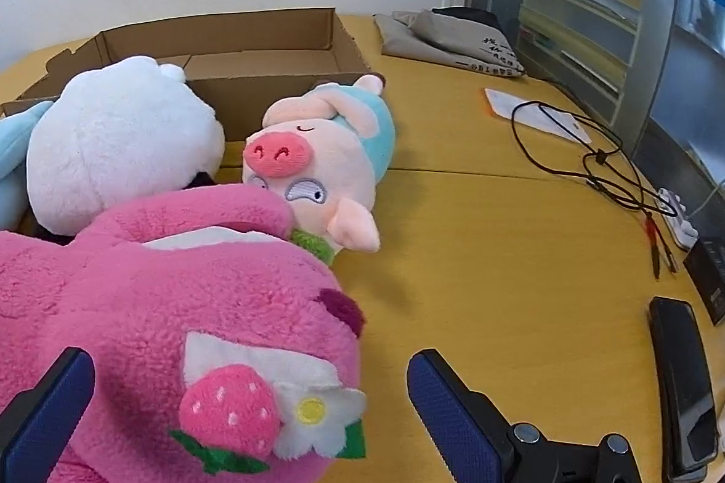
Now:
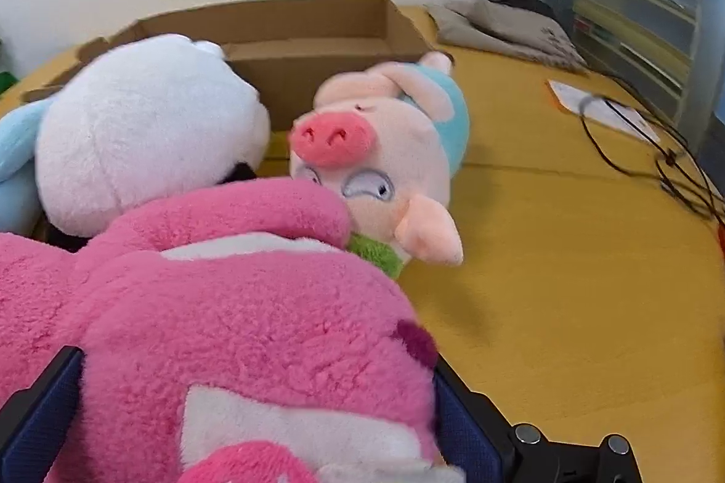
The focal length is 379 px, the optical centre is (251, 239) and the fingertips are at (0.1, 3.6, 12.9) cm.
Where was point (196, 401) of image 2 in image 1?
[192, 342]
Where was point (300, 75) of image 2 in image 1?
[251, 90]
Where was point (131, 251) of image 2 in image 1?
[119, 242]
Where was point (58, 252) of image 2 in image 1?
[52, 245]
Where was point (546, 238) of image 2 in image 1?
[466, 230]
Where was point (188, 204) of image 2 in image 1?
[161, 205]
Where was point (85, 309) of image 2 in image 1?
[88, 285]
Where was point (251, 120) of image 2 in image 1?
[210, 136]
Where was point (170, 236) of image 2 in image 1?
[149, 229]
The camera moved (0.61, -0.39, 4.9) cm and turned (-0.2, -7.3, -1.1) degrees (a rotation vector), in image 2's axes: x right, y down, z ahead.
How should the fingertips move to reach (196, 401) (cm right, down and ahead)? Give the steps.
Match in image 1: (192, 342)
Lens distortion: too large to triangulate
Depth by eye ≈ 8.7 cm
Right of the camera ≈ -1.4 cm
Down from the camera ≈ 4.0 cm
Offset = (right, down, depth) - fingertips = (-1.4, 4.0, 8.7) - (0.1, 3.6, 12.9) = (-1.5, 0.4, -4.2) cm
Between the fingers? maybe
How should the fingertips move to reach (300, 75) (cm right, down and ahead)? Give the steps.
Match in image 1: (251, 90)
Lens distortion: too large to triangulate
Depth by eye ≈ 28.0 cm
Right of the camera ≈ 3.9 cm
Down from the camera ≈ -13.1 cm
Offset = (right, down, depth) - fingertips = (3.9, -13.1, 28.0) - (0.1, 3.6, 12.9) = (3.8, -16.7, 15.1) cm
Between the fingers? no
